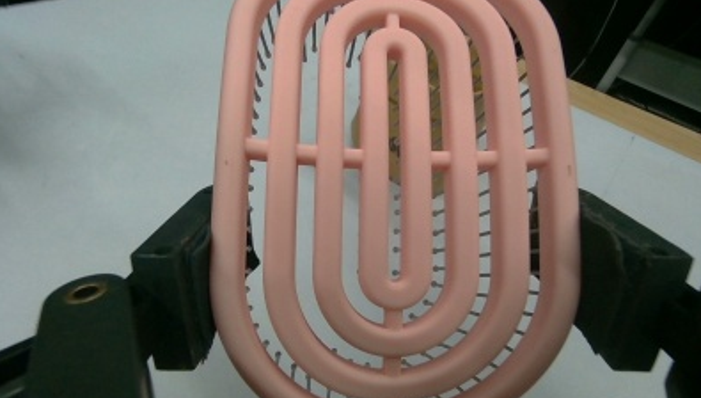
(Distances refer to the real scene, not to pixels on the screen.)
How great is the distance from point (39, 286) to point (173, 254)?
0.557ft

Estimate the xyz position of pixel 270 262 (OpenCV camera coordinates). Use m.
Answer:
(-0.015, 0.012, 0.075)

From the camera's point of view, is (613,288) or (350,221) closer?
(613,288)

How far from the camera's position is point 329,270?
2.84 inches

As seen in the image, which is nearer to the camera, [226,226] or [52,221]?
[226,226]

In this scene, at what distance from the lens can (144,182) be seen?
233mm

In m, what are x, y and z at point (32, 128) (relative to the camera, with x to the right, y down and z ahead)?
(-0.209, -0.046, 0.255)

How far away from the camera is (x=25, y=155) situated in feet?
0.783

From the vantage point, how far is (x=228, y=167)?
7.7cm

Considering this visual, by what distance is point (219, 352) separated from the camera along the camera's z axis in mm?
170

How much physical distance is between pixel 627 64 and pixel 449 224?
5.524 ft

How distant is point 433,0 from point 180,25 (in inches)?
14.21

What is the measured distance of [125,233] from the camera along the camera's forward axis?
208mm

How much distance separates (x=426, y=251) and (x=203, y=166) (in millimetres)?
207

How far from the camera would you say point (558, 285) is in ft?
0.232

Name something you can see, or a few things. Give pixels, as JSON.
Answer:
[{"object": "pink oval vented hairbrush", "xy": [391, 194]}]

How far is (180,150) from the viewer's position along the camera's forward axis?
25.5 centimetres

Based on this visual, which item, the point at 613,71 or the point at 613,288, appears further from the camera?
the point at 613,71
